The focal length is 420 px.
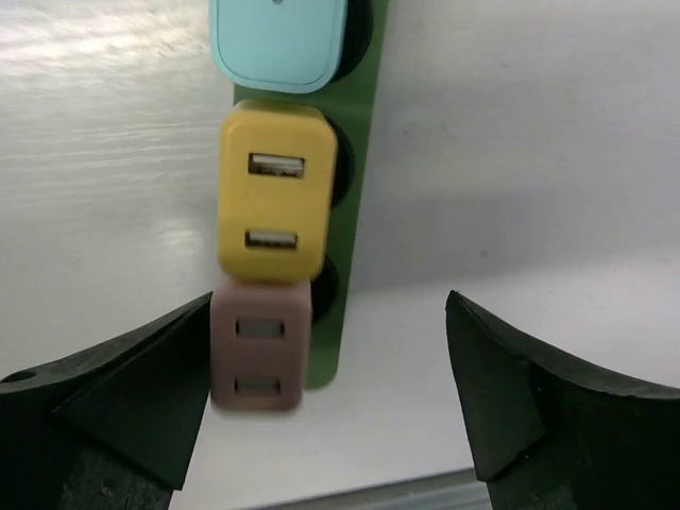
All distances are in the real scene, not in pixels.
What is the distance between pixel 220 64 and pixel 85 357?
0.229ft

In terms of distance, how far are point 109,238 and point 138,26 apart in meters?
0.082

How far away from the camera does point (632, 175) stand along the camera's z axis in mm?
192

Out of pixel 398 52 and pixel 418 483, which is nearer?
pixel 398 52

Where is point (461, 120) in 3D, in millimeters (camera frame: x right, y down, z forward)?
(47, -55, 173)

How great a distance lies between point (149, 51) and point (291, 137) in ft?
0.308

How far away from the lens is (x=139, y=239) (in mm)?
172

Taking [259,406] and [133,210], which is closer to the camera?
[259,406]

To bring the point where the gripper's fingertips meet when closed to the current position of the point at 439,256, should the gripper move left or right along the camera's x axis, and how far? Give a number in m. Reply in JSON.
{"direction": "right", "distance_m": 0.047}

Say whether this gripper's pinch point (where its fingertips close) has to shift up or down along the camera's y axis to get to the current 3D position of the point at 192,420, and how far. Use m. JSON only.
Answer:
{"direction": "down", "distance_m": 0.031}

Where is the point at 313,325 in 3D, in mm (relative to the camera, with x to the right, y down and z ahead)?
(-13, 28, 162)

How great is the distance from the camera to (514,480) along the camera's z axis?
0.089m

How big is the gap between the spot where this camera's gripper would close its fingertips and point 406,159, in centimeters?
7.0

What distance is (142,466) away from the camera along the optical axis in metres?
0.094

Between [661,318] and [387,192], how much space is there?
172mm

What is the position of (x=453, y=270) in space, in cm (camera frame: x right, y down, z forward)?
(4.9, 0.8, 19.7)

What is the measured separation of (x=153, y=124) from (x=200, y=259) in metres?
0.057

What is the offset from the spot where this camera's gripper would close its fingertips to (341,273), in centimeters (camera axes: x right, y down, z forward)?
(0.3, -1.1, 1.0)

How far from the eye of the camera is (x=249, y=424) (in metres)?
0.212

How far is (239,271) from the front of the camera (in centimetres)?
10.3

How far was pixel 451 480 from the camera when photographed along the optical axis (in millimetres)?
246

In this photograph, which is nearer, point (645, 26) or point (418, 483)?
point (645, 26)

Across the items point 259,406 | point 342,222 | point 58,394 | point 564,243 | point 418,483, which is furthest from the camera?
point 418,483

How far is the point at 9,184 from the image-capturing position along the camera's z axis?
15.7 centimetres

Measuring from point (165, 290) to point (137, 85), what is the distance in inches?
3.28

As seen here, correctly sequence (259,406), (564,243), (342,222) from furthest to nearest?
(564,243) > (342,222) > (259,406)

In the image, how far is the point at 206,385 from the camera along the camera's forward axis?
0.133 meters
